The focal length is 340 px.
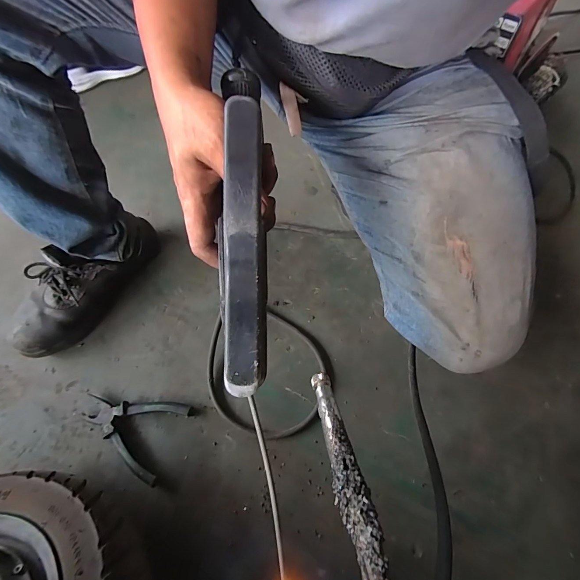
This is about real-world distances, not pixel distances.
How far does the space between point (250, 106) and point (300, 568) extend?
1.727ft

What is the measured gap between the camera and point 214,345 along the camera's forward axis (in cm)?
55.3

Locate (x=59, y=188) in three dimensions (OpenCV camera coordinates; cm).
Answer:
(-29.6, -13.0, 44.9)

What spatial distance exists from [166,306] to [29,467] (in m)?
0.308

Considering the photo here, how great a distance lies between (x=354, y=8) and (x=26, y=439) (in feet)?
2.243

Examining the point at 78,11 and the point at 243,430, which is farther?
the point at 243,430

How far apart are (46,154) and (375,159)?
369 mm

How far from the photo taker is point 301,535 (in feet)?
1.471

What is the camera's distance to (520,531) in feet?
1.418

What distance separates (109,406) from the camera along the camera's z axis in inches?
20.70

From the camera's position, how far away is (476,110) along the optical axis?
34.8 cm

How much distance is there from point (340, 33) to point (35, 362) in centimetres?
64.3

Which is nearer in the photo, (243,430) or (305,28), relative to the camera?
(305,28)

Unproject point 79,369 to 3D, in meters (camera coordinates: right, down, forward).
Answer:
(-0.352, 0.135, 0.573)

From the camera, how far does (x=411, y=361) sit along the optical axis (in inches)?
17.24

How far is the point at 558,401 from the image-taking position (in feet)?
1.652

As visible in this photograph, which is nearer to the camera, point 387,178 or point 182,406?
point 387,178

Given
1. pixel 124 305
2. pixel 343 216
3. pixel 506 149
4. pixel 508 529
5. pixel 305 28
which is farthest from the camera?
pixel 343 216

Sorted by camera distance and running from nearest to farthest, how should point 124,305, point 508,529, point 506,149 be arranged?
point 506,149, point 508,529, point 124,305

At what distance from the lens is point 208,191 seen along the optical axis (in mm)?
270

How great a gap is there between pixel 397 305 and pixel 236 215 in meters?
0.244

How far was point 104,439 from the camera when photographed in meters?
0.520

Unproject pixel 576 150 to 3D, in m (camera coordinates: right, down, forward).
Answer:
(0.628, -0.303, 0.729)
